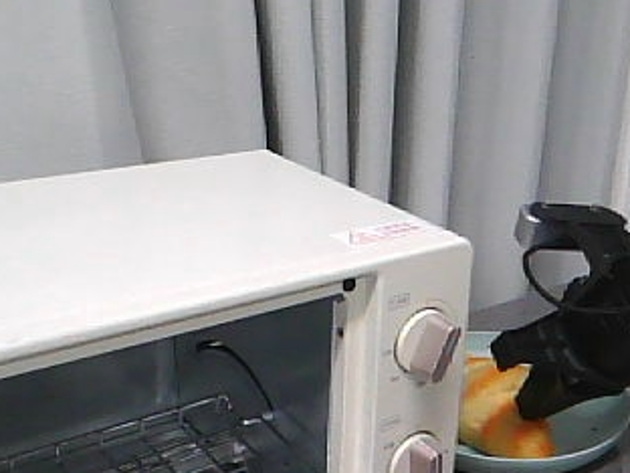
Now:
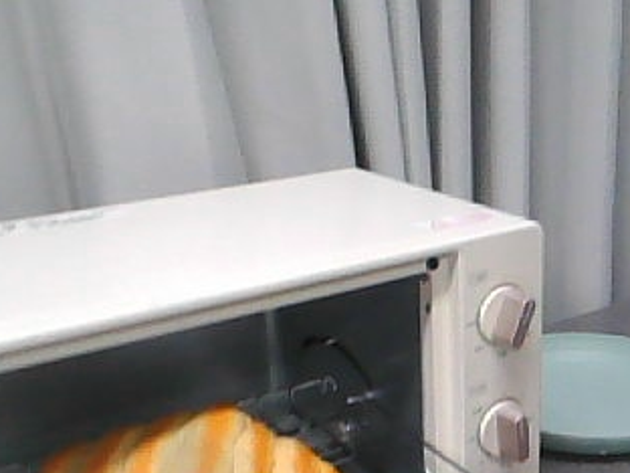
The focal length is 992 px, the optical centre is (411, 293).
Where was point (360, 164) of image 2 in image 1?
[271, 139]
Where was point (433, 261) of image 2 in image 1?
[349, 282]
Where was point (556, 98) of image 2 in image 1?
[485, 73]
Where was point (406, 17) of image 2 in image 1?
out of view
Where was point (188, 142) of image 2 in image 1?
[71, 109]
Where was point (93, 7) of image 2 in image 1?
out of view
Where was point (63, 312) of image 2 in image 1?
out of view
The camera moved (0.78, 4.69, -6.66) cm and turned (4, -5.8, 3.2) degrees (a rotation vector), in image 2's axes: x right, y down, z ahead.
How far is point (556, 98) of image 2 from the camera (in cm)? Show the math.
In image 1: (485, 73)
Lens distortion: small
Without the rotation = (485, 73) rotated by (-4, 5.8, -3.2) degrees = (575, 136)
Parallax in y = 136 - 98 = 38 px
Pixels from centre = 136 - 293 = -157 px
Depth = (focal length · move down - pixels from centre · move ahead) / parallax = (992 · 4.69 - (-157) · (-6.66)) / 38 = (4652.48 - 1045.62) / 38 = 3606.86 / 38 = 94.9 cm
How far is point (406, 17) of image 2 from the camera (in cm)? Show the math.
In image 1: out of view, so can't triangulate
Estimated depth ≈ 81.5 cm
